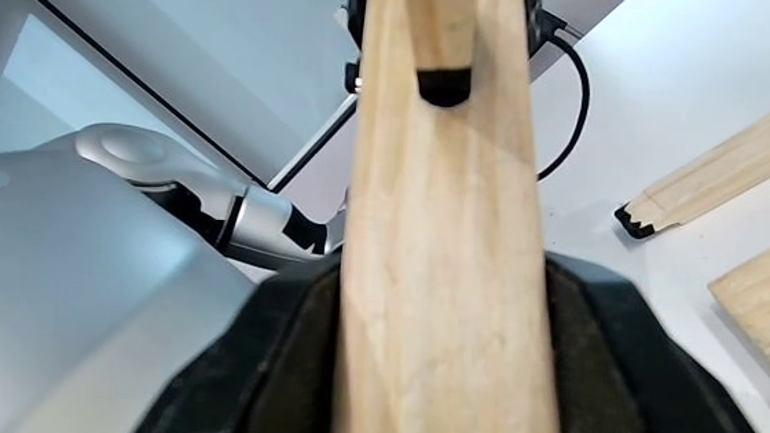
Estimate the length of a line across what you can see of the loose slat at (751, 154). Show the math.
Real size: about 3.5 cm
Edges: (739, 134), (767, 179)
Size in pixels = sqrt((767 - 739)^2 + (179 - 134)^2) = 53 px
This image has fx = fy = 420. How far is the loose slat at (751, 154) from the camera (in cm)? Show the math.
Depth = focal length * real size / size in pixels = 420 * 3.5 / 53 = 27.7 cm
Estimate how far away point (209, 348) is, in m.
0.060
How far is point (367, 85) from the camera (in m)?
0.097
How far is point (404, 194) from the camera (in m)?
0.086
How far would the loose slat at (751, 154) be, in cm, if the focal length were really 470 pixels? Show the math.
Depth = focal length * real size / size in pixels = 470 * 3.5 / 53 = 31.0 cm
